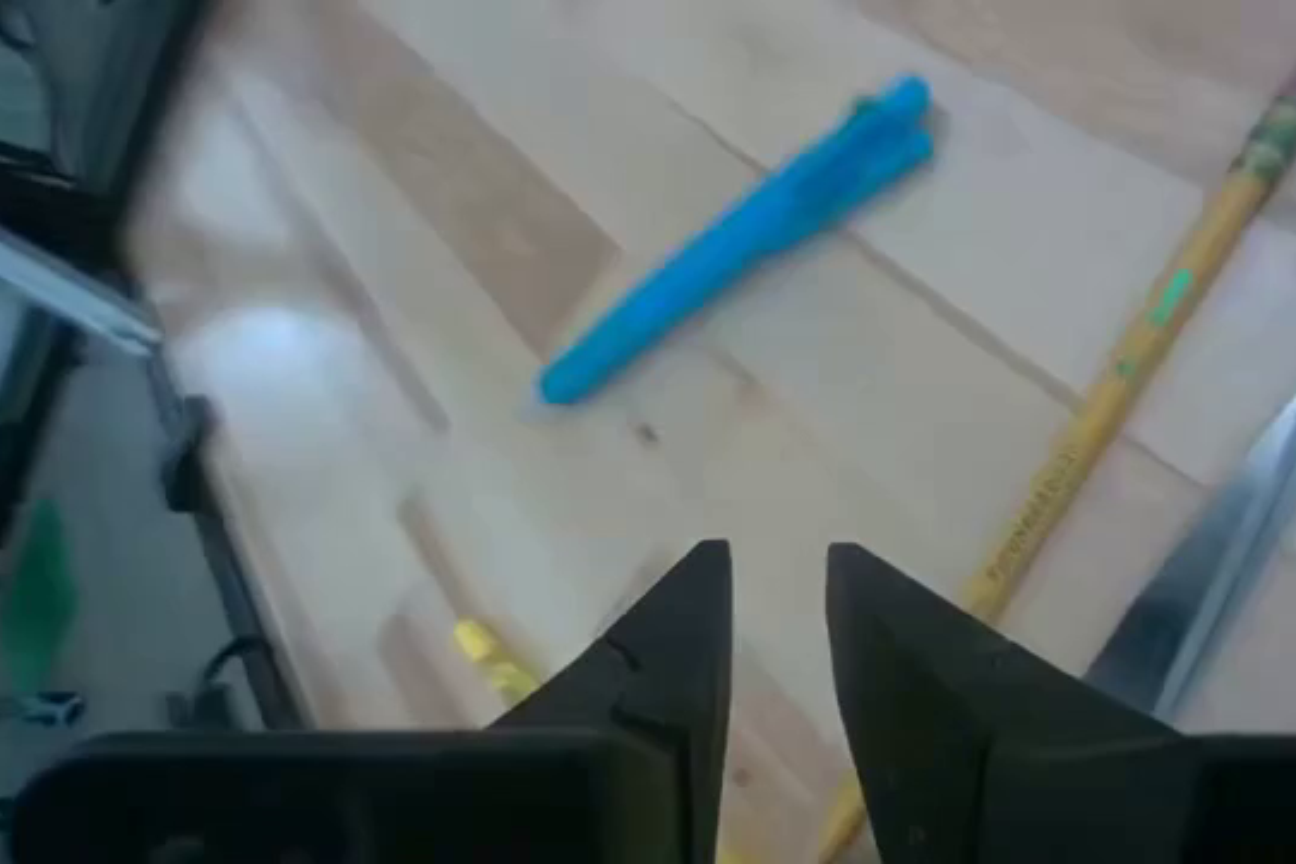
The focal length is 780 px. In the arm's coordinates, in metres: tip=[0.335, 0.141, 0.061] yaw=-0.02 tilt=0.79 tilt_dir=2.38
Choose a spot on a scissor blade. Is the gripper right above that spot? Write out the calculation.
Scissor blade: at (1143, 670)
Spot straight below the gripper: (963, 561)
Offset right in the picture ≈ 0.033 m
Offset up in the picture ≈ -0.020 m
Picture right, in the arm's axes = (cos(yaw), sin(yaw)) = (cos(-0.02), sin(-0.02)) = (1.000, -0.020)
Picture up, in the arm's axes = (-sin(yaw), cos(yaw)) = (0.020, 1.000)
Move = offset right · picture right + offset up · picture up = 0.033 · (1.000, -0.020) + (-0.020) · (0.020, 1.000) = (0.033, -0.021) m
New position = tip + move = (0.335, 0.141) + (0.033, -0.021) = (0.368, 0.120) m
Distance to move = √(0.033² + (-0.021)²) = 0.039 m
Lined up (within 0.02 m)? 0.039 ≥ 0.02, so no
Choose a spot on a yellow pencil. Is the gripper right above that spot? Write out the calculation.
Yellow pencil: at (1292, 116)
Spot straight below the gripper: (963, 561)
Offset right in the picture ≈ 0.064 m
Offset up in the picture ≈ 0.082 m
Picture right, in the arm's axes = (cos(yaw), sin(yaw)) = (cos(-0.02), sin(-0.02)) = (1.000, -0.020)
Picture up, in the arm's axes = (-sin(yaw), cos(yaw)) = (0.020, 1.000)
Move = offset right · picture right + offset up · picture up = 0.064 · (1.000, -0.020) + 0.082 · (0.020, 1.000) = (0.066, 0.081) m
New position = tip + move = (0.335, 0.141) + (0.066, 0.081) = (0.401, 0.222) m
Distance to move = √(0.066² + 0.081²) = 0.104 m
Lined up (within 0.02 m)? 0.104 ≥ 0.02, so no
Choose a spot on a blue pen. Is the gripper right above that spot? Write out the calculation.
Blue pen: at (877, 147)
Spot straight below the gripper: (963, 561)
Offset right in the picture ≈ -0.014 m
Offset up in the picture ≈ 0.097 m
Picture right, in the arm's axes = (cos(yaw), sin(yaw)) = (cos(-0.02), sin(-0.02)) = (1.000, -0.020)
Picture up, in the arm's axes = (-sin(yaw), cos(yaw)) = (0.020, 1.000)
Move = offset right · picture right + offset up · picture up = -0.014 · (1.000, -0.020) + 0.097 · (0.020, 1.000) = (-0.012, 0.097) m
New position = tip + move = (0.335, 0.141) + (-0.012, 0.097) = (0.323, 0.238) m
Distance to move = √((-0.012)² + 0.097²) = 0.098 m
Lined up (within 0.02 m)? 0.098 ≥ 0.02, so no
